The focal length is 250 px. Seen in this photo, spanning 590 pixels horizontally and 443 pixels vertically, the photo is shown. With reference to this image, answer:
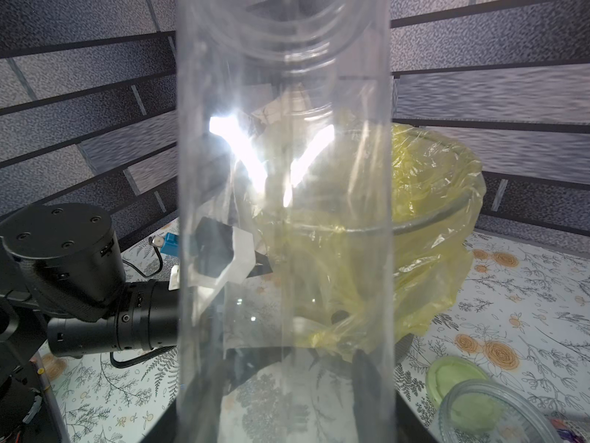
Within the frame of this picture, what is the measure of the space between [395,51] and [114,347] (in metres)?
0.662

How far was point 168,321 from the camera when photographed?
0.211 metres

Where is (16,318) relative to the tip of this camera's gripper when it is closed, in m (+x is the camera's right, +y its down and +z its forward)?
(-0.217, 0.020, 0.090)

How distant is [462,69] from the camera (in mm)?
494

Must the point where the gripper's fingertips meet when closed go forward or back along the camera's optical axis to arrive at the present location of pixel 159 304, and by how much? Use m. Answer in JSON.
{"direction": "forward", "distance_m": 0.118}

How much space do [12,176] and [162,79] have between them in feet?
1.368

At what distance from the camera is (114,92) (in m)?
0.613

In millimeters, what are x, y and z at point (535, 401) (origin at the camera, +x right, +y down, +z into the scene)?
(305, 214, 326)

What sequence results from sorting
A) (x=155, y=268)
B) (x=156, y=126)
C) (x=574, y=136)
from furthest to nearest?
(x=156, y=126), (x=155, y=268), (x=574, y=136)

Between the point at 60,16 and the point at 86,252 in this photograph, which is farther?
the point at 60,16

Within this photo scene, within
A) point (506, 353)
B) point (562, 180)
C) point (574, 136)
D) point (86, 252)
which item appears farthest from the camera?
point (562, 180)

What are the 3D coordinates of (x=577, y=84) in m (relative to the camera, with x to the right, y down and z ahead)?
(0.457, -0.207, 0.423)

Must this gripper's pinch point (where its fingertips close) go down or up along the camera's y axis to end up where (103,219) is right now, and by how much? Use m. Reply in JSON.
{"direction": "up", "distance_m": 0.053}

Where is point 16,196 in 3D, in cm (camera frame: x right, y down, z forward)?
(-61.9, -5.1, 52.0)

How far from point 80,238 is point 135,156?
25.20 inches

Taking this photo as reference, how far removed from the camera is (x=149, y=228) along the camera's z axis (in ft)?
2.559

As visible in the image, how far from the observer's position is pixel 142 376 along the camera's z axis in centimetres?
40.0

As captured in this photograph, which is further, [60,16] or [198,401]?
[60,16]

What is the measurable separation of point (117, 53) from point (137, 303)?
2.209 feet

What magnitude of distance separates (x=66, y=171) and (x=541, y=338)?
0.985m

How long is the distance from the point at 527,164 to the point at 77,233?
0.709 m

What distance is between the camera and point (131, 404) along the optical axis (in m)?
0.369

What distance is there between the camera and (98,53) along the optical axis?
0.569m

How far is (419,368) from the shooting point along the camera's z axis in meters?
0.369

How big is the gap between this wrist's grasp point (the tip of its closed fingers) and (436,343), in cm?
39.5

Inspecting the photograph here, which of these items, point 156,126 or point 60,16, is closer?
point 60,16

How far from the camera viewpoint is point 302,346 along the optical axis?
2.32 inches
